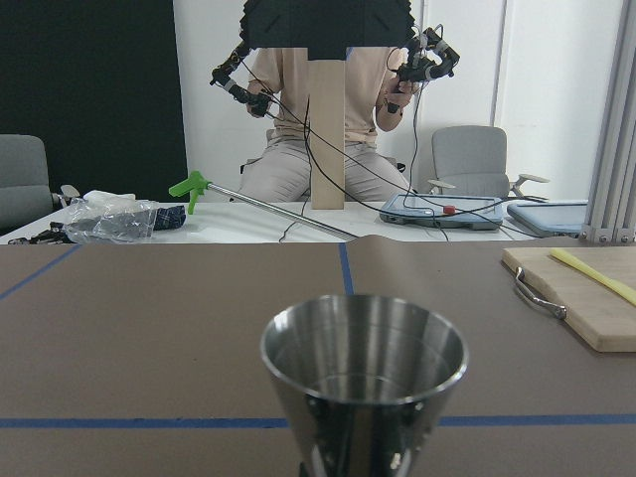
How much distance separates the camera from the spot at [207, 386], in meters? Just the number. 0.368
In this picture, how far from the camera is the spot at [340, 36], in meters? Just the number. 1.164
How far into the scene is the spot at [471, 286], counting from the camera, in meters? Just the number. 0.543
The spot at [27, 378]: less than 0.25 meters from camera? no
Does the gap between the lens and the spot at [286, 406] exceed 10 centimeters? yes
